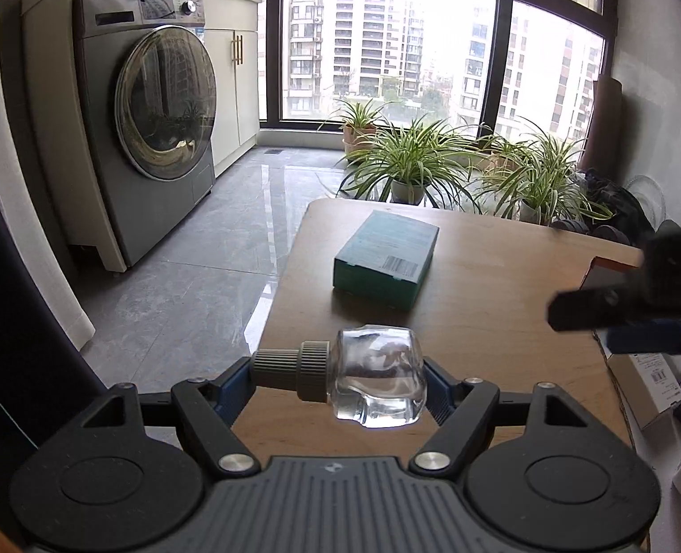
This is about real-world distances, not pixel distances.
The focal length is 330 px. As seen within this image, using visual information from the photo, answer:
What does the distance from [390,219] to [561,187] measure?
3.768 feet

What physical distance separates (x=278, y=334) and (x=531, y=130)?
6.007 feet

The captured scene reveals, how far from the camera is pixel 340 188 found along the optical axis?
4.116 feet

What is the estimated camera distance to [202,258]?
3.031 feet

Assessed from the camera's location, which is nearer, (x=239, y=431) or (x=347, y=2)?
(x=239, y=431)

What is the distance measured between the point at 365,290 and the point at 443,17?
5.786 feet

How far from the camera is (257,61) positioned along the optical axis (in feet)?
4.83

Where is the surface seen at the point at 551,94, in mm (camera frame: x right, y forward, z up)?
(1183, 1377, 1035)

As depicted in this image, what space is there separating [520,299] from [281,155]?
1.59 metres

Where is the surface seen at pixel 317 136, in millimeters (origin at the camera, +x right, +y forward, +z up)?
(-123, 1706, 768)

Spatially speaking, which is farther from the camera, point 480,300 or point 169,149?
point 169,149

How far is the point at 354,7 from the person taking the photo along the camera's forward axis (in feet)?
4.28

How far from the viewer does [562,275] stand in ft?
1.03

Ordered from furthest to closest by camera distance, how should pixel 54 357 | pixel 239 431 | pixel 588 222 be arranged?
pixel 588 222 > pixel 54 357 > pixel 239 431

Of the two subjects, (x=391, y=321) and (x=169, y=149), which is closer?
(x=391, y=321)

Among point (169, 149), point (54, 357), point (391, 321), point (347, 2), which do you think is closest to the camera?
point (391, 321)

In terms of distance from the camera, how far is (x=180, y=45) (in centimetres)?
72.6

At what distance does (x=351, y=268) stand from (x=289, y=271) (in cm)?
6.6

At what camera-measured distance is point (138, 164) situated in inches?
28.52

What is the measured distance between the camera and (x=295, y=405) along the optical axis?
19.4cm

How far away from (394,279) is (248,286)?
0.66 m

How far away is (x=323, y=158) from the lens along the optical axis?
5.357 ft

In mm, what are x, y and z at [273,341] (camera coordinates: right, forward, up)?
(-48, 233, -47)
